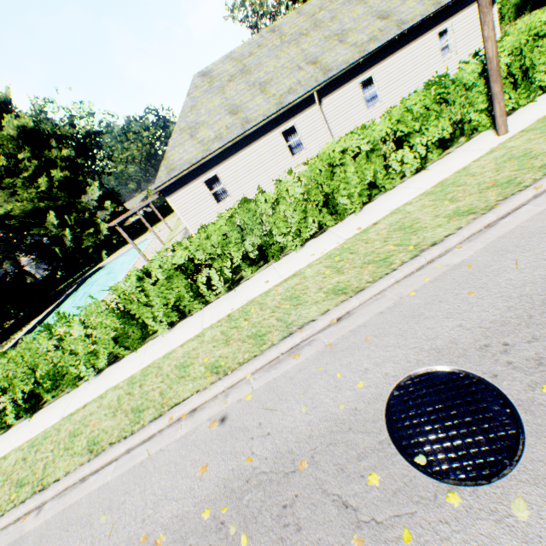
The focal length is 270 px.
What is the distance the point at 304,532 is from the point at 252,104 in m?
17.0

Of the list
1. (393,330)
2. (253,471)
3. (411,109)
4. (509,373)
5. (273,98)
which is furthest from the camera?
(273,98)

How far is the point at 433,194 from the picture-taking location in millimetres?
6074

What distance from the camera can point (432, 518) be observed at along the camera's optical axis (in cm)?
218

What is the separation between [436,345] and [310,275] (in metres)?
2.97

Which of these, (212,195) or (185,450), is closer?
(185,450)

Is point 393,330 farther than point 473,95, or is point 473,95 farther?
point 473,95

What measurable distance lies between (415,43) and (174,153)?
14324 mm

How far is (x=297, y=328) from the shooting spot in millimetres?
4758

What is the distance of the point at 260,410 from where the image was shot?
12.8ft

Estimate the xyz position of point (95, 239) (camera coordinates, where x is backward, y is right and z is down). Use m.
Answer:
(-34.91, -22.63, -4.31)

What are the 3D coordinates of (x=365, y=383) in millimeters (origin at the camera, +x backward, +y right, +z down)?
(-3402, 1154, 1377)

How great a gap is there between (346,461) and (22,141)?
146 feet

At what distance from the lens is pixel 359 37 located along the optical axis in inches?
584

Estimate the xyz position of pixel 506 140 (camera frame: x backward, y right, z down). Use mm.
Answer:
(-6363, 5439, -3092)

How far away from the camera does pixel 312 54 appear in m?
15.3

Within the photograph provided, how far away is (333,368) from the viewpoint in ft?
12.5

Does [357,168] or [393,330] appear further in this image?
[357,168]

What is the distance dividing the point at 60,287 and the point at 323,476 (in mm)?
47726

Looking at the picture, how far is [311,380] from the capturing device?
3.85 m

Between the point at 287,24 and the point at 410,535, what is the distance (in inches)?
901

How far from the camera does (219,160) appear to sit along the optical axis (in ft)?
48.4

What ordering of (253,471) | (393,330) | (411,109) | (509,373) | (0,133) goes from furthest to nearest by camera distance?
(0,133)
(411,109)
(393,330)
(253,471)
(509,373)
